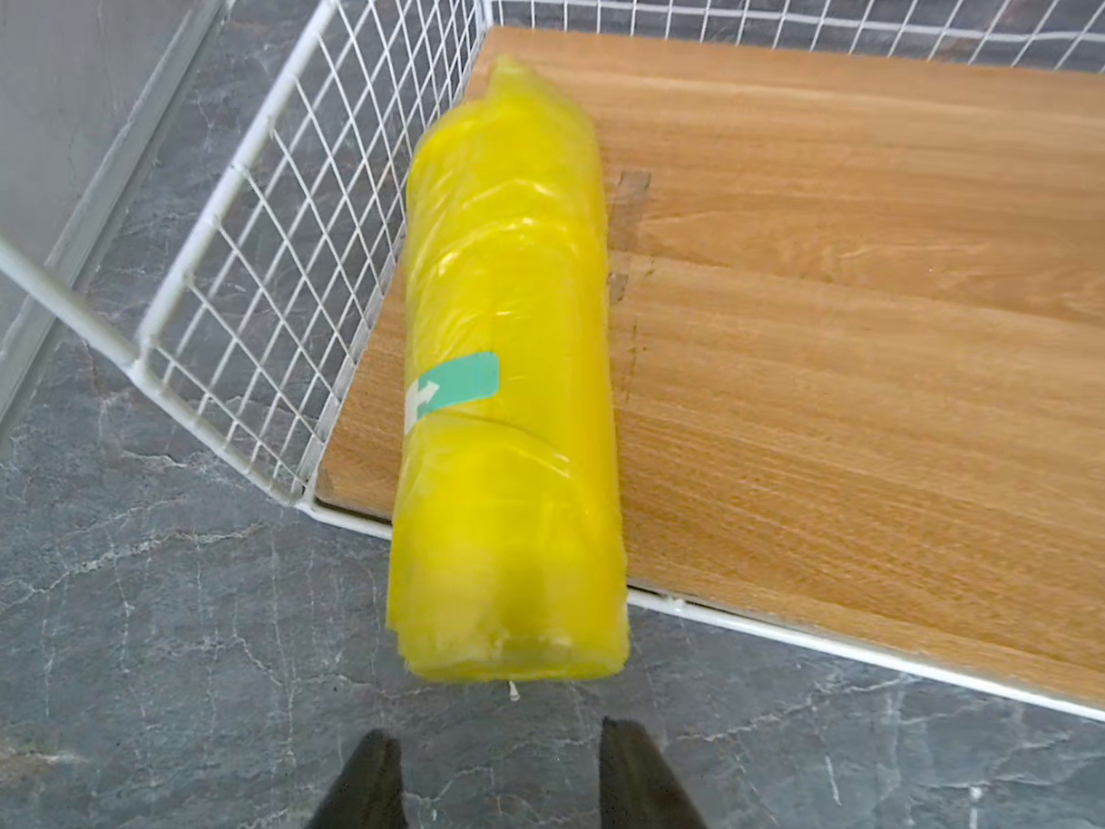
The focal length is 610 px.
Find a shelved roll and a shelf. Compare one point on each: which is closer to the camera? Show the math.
Shelved roll: pixel (507, 355), depth ≈ 12.3 cm
Shelf: pixel (951, 326), depth ≈ 17.3 cm
Compare the depths: 12.3 < 17.3
Answer: shelved roll
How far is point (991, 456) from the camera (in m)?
0.158
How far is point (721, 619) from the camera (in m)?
0.157
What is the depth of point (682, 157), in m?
0.206
